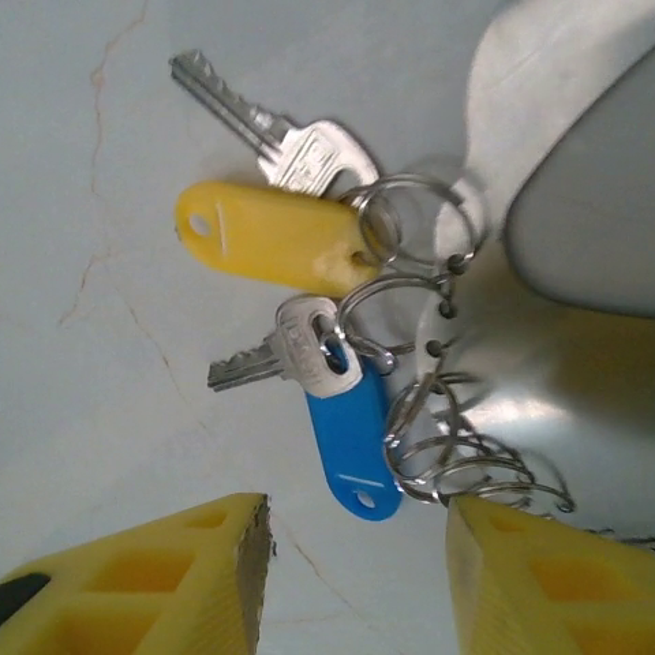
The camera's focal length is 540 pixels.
Scanning the photo bottom row first and moving up, which gets encountered earlier, the blue tag at (348, 422) or the yellow-tagged key at (269, 235)?
the blue tag

In a top-to-bottom list of what's in the photo, would the blue tag at (348, 422) be placed after the yellow-tagged key at (269, 235)?
yes

